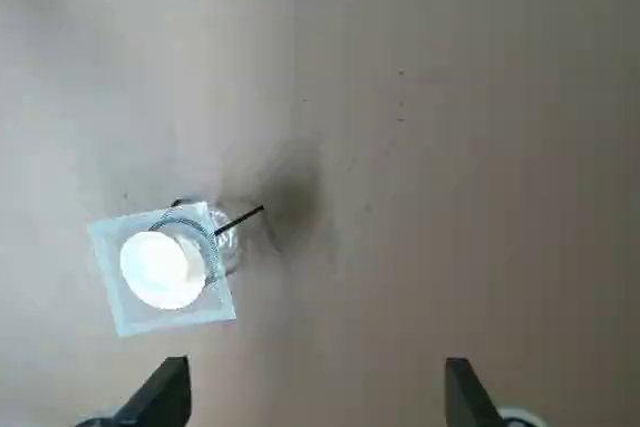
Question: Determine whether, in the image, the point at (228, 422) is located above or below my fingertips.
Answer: below

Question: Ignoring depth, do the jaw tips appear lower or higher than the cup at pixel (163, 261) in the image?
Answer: lower

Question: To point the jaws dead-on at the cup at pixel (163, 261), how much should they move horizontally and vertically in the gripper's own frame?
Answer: left 6.7 in and down 1.0 in

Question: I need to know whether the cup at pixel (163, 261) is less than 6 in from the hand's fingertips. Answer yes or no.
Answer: no

